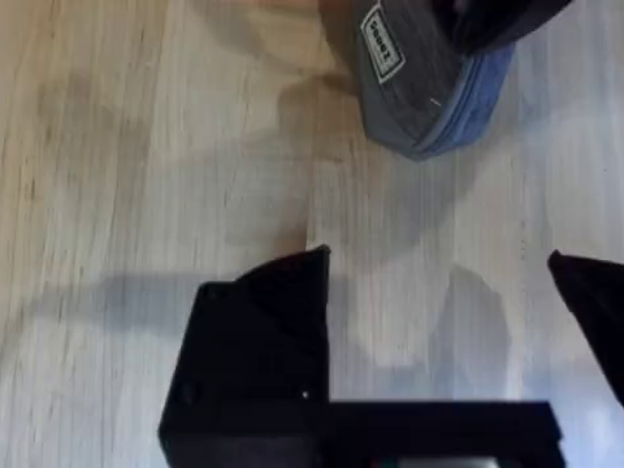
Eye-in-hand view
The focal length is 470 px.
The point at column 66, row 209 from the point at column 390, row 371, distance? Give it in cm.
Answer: They're about 19.9 cm apart.
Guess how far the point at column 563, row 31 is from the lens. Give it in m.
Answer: Approximately 0.330 m.
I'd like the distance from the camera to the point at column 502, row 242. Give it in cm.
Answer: Roughly 29.5 cm from the viewpoint.
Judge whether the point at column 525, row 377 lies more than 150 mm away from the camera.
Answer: yes
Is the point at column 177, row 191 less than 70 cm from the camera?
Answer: yes
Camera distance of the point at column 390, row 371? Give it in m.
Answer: Approximately 0.270 m.
